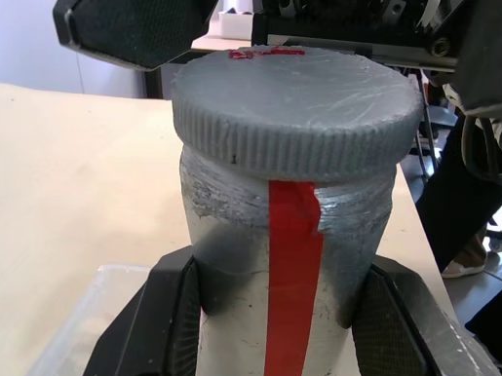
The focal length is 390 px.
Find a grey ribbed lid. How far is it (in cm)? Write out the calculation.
Position in the image: (295, 103)
Edge pixels: (174, 107), (419, 120)
Span in pixels = sqrt((419 - 174)**2 + (120 - 107)**2) = 245 px
Actual span ~ 4.3 cm
Depth = focal length * actual span / span in pixels = 390 * 4.3 / 245 = 6.8 cm
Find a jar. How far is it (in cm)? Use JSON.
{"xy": [278, 322], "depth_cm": 7.9}
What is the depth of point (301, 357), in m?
0.086
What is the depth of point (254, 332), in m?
0.082
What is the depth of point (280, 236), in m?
0.067
